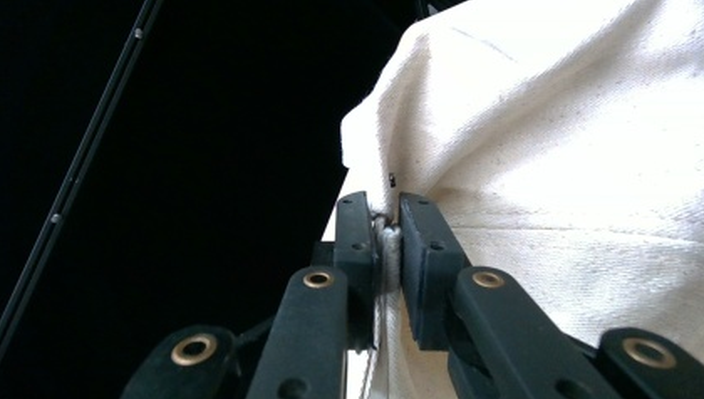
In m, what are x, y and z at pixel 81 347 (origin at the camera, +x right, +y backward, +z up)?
(-0.733, -0.979, -0.402)

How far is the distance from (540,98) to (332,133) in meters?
1.125

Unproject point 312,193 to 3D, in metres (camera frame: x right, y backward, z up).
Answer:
(-0.133, -1.240, 0.020)

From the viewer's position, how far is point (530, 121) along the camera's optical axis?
0.477 feet

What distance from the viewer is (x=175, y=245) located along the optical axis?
1.054m

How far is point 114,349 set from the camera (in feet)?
3.355

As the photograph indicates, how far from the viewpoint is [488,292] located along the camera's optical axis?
6.8 cm

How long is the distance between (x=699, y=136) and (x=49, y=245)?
117.1cm

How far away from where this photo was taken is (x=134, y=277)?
1.015 meters

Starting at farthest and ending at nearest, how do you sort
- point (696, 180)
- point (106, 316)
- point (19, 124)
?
point (106, 316) > point (19, 124) > point (696, 180)

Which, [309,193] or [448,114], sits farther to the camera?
[309,193]

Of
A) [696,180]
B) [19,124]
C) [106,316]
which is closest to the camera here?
[696,180]

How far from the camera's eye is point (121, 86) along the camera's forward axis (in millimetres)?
914

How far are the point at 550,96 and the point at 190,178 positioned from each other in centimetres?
105.3

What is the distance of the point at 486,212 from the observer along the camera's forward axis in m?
0.162

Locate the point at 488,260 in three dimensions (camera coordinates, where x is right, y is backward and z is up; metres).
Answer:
(0.061, -0.163, -0.027)

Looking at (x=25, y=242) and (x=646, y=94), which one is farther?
(x=25, y=242)

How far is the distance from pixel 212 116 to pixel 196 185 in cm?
20.3

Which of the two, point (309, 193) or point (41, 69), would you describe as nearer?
point (41, 69)

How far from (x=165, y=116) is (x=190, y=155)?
0.120 m

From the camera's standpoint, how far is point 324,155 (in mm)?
1237

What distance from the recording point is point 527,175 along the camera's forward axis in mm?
156

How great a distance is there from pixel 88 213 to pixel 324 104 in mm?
739
